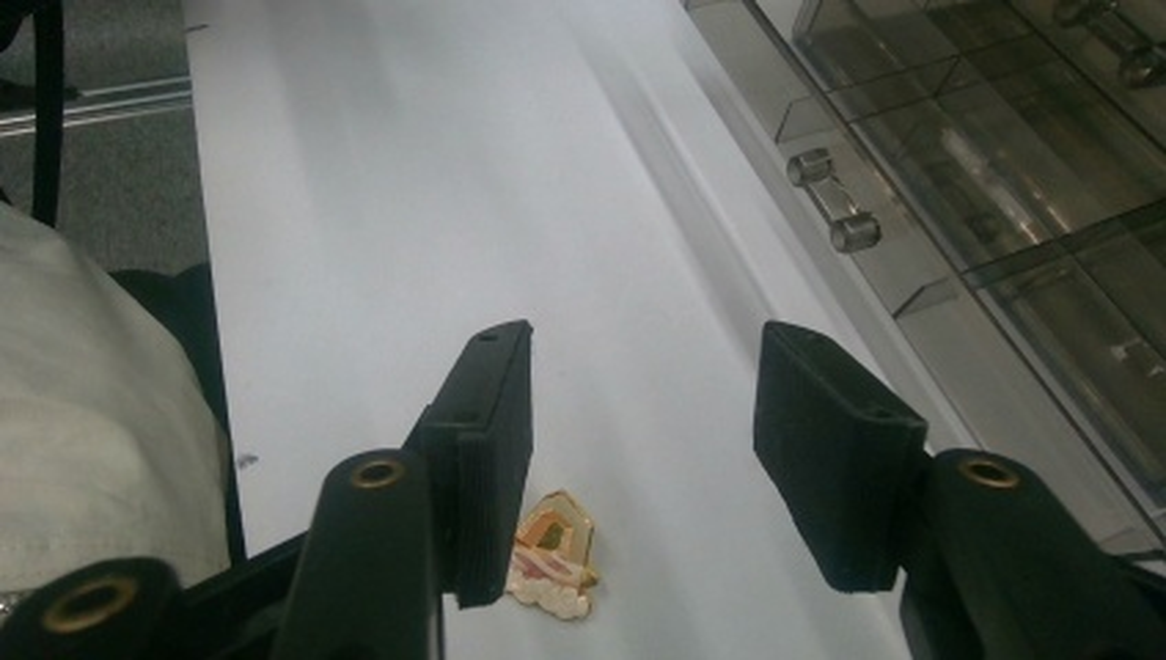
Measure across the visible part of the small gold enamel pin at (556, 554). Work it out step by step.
Physical size ≈ 3.1 cm
Edge pixels: (547, 609), (568, 493)
Size in the image = √((568 - 547)² + (609 - 493)²) = 118 px
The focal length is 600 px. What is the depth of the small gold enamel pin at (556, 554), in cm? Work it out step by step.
Distance from the camera = focal length · physical size / size in the image = 600 · 3.1 / 118 = 15.8 cm
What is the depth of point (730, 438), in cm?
18.6
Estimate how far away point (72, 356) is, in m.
0.17
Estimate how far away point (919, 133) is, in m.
0.23
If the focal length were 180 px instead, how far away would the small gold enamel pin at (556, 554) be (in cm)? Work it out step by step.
Distance from the camera = focal length · physical size / size in the image = 180 · 3.1 / 118 = 4.7 cm
